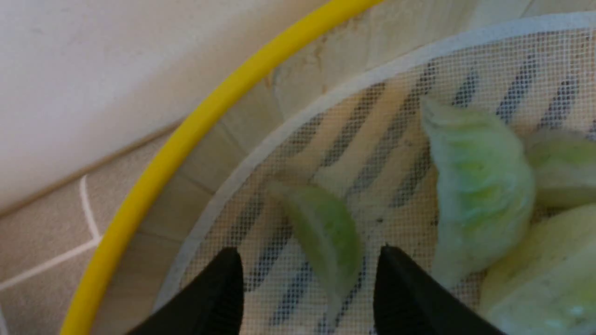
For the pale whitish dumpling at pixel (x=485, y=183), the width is 2.6 centimetres.
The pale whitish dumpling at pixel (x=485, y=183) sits 11.0 centimetres from the camera.
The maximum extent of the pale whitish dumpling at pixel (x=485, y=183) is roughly 4.5 centimetres.
